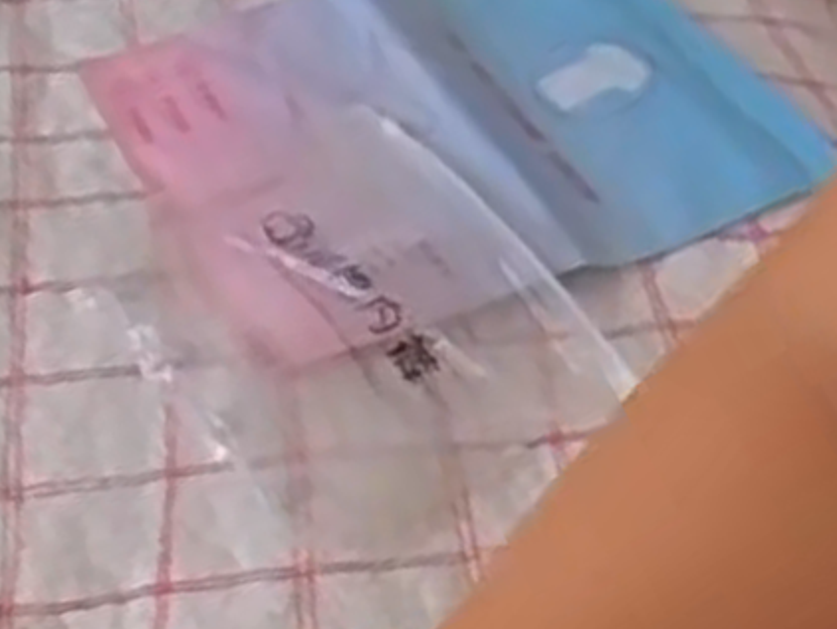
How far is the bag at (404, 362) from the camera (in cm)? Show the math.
Endpoints: (155, 205), (448, 530)
Actual size ≈ 20.9 cm
Size in the image = √((448 - 155)² + (530 - 205)²) = 438 px
Focal length ≈ 1590 px
Depth = focal length × actual size / size in the image = 1590 × 20.9 / 438 = 75.9 cm
